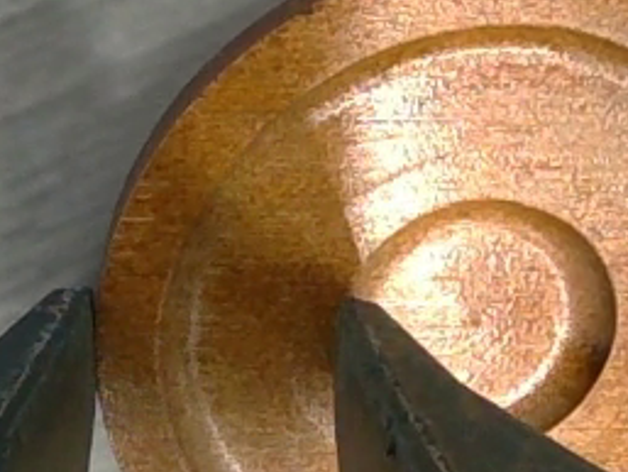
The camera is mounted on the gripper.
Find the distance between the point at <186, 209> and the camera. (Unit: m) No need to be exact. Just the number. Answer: 0.14
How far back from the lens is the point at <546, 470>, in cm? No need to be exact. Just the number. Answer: 9
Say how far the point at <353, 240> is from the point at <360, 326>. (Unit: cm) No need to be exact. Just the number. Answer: 2
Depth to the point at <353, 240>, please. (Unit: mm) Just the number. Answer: 147
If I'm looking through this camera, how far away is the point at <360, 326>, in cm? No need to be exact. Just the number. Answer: 13
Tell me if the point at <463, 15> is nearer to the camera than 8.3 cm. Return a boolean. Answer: False
